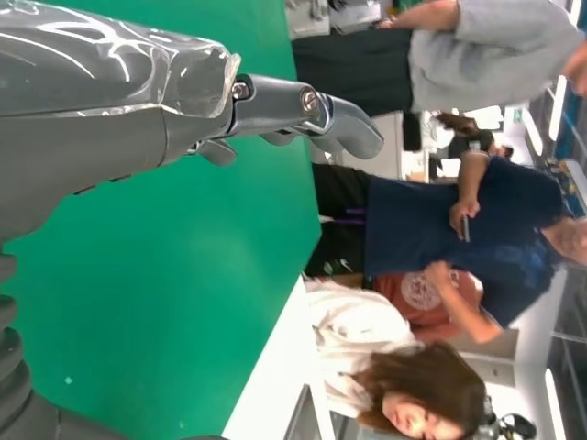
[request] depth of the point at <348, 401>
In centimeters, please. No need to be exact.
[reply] 108cm.
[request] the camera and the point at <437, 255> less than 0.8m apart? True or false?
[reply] False.
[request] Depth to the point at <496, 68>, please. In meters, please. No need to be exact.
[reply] 1.07m.
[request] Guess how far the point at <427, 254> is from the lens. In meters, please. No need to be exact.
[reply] 1.40m.
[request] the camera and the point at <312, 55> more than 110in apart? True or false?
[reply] False.
